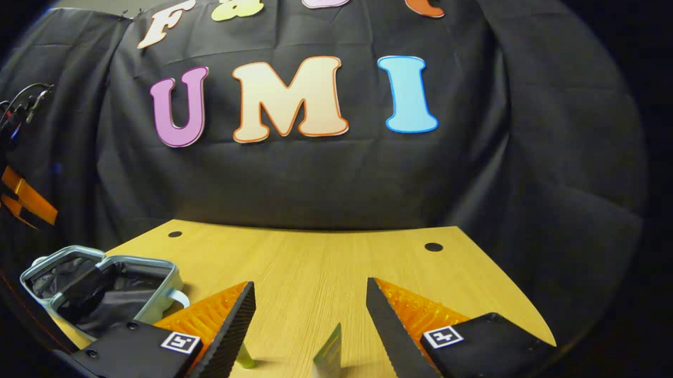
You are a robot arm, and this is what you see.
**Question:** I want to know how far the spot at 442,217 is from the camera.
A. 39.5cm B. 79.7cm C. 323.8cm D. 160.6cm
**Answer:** B.

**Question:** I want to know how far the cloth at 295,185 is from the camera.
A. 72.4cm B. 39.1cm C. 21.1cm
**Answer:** A.

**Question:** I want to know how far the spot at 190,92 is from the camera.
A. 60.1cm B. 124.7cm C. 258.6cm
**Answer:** A.

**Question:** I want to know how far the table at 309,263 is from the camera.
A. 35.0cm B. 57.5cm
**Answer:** B.

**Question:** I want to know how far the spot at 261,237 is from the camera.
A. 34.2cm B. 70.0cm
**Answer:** B.

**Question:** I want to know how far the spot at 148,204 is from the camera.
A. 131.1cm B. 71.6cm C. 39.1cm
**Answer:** B.

